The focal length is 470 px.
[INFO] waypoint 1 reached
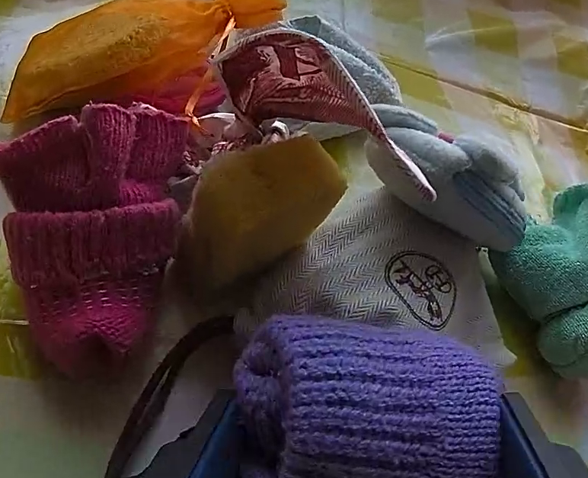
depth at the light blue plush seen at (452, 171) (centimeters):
15.6
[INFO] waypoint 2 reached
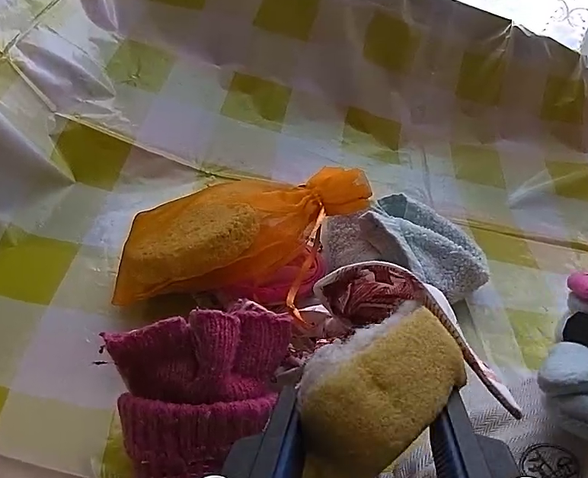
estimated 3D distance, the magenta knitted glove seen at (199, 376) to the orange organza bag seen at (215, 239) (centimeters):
8.7
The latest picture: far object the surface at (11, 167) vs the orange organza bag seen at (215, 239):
surface at (11, 167)
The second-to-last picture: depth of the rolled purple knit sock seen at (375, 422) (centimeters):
9.4
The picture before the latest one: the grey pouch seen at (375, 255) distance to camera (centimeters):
17.4
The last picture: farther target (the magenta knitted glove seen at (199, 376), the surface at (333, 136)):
surface at (333, 136)
